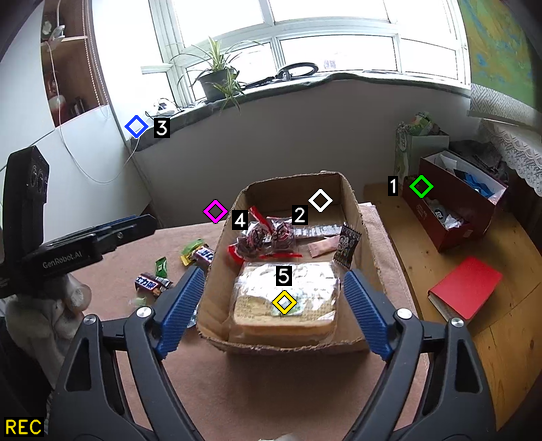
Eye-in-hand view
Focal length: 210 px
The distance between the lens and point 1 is 23 inches.
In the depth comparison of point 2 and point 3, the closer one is point 2.
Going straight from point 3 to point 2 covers 37 inches.
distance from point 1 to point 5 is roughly 26 inches
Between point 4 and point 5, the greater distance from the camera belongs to point 4.
